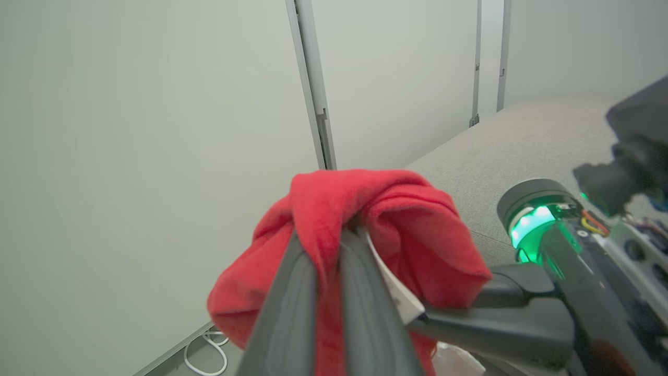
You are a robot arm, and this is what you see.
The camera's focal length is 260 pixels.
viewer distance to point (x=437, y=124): 1225 mm
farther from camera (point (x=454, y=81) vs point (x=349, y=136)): Point (x=454, y=81)
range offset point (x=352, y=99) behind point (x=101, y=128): 389 mm
